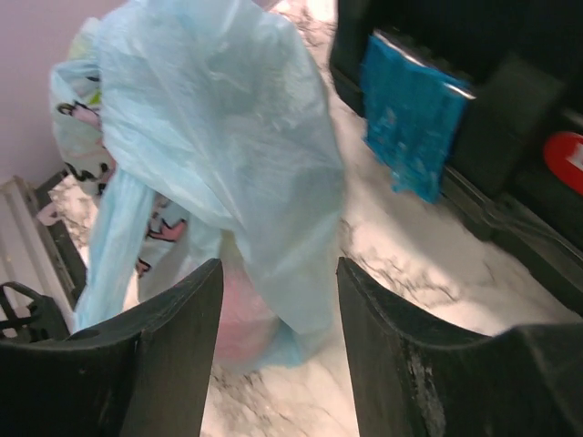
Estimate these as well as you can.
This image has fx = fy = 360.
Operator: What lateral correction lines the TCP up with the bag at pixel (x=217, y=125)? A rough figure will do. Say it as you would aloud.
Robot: Left: four centimetres.
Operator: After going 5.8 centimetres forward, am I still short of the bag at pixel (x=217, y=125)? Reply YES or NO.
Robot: YES.
